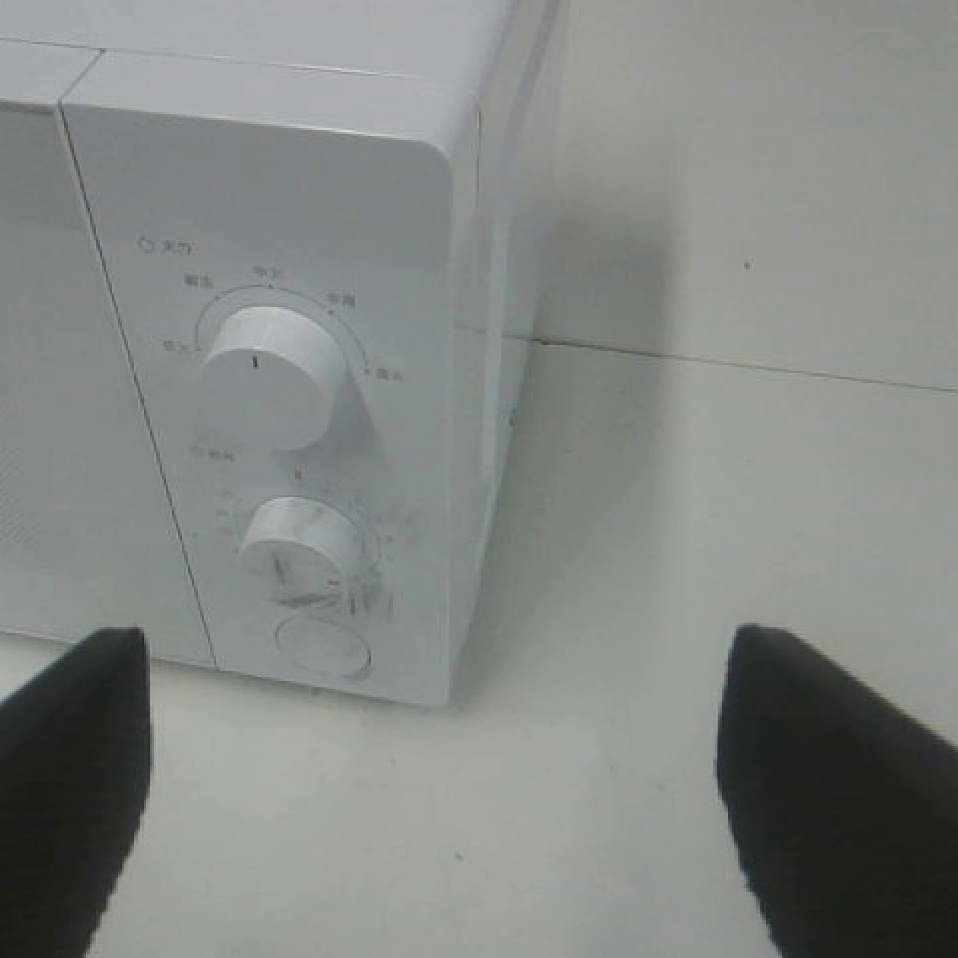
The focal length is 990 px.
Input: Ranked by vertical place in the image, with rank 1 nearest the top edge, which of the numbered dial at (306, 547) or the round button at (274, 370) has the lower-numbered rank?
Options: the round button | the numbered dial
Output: the round button
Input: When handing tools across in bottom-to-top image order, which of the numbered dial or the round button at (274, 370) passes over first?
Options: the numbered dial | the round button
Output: the numbered dial
